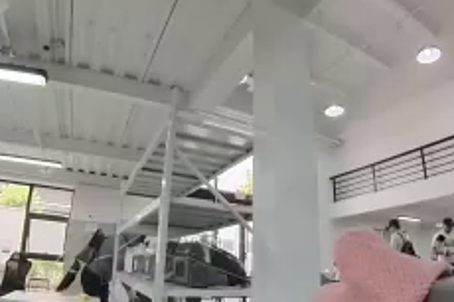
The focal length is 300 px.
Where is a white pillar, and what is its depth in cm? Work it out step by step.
Location: (287, 164)
Endpoints: (255, 175), (316, 175)
Span in pixels = 316 - 255 = 61 px
Real span ≈ 29.2 cm
Distance = focal length * real span / span in pixels = 300 * 29.2 / 61 = 143.6 cm
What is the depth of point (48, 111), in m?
3.334
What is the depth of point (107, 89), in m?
2.633
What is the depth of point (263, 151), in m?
1.454
